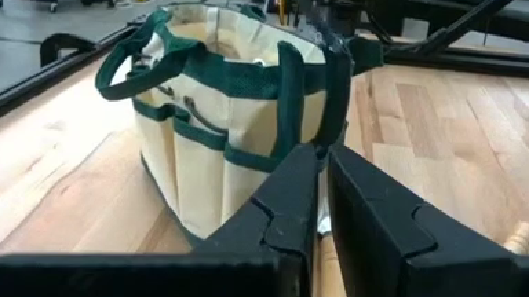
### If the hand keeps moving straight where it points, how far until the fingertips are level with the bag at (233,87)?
About 11.4 centimeters.

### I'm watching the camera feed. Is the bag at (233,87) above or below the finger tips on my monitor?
Above.

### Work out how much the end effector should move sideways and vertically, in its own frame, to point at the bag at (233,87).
Left 3.5 centimeters / down 2.2 centimeters.

